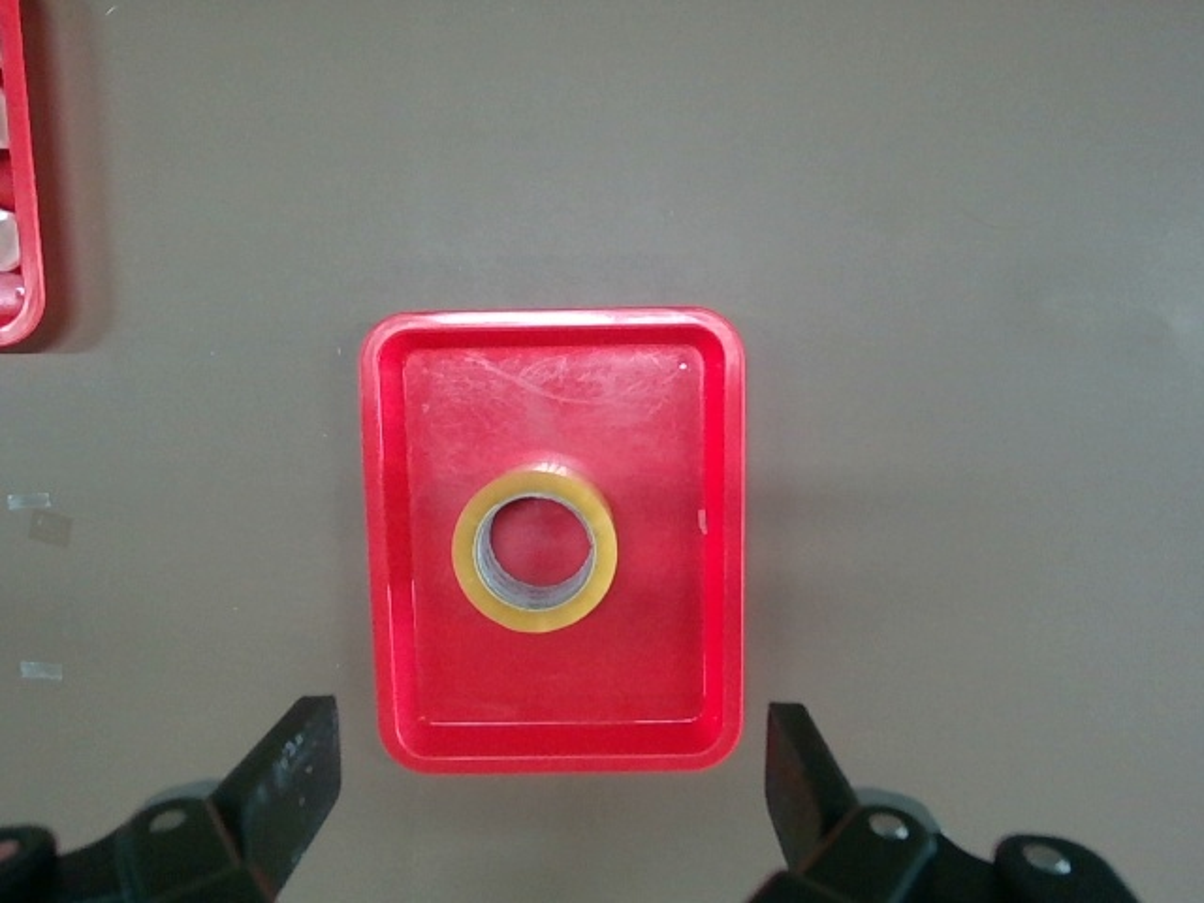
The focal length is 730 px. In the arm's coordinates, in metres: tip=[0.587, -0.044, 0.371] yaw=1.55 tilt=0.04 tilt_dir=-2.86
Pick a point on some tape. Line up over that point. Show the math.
Tape: pixel (537, 617)
Spot straight below the gripper: (592, 507)
Gap right in the picture ~ -0.038 m
Gap up in the picture ~ -0.076 m
Picture right, in the arm's axes = (cos(yaw), sin(yaw)) = (cos(1.55), sin(1.55)) = (0.021, 1.000)
Picture up, in the arm's axes = (-sin(yaw), cos(yaw)) = (-1.000, 0.021)
Move = gap right * picture right + gap up * picture up = -0.038 * (0.021, 1.000) + (-0.076) * (-1.000, 0.021) = (0.075, -0.040) m
Target = tip + move = (0.587, -0.044) + (0.075, -0.040) = (0.662, -0.084) m
Length of the move = sqrt(0.075**2 + (-0.040)**2) = 0.085 m
Lined up to begin with (within 0.02 m)? 0.085 >= 0.02, so no
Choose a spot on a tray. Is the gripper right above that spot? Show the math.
Tray: pixel (659, 659)
Spot straight below the gripper: (592, 507)
Gap right in the picture ~ 0.049 m
Gap up in the picture ~ -0.123 m
Picture right, in the arm's axes = (cos(yaw), sin(yaw)) = (cos(1.55), sin(1.55)) = (0.021, 1.000)
Picture up, in the arm's axes = (-sin(yaw), cos(yaw)) = (-1.000, 0.021)
Move = gap right * picture right + gap up * picture up = 0.049 * (0.021, 1.000) + (-0.123) * (-1.000, 0.021) = (0.124, 0.046) m
Target = tip + move = (0.587, -0.044) + (0.124, 0.046) = (0.711, 0.002) m
Length of the move = sqrt(0.124**2 + 0.046**2) = 0.132 m
Lined up (within 0.02 m)? 0.132 >= 0.02, so no
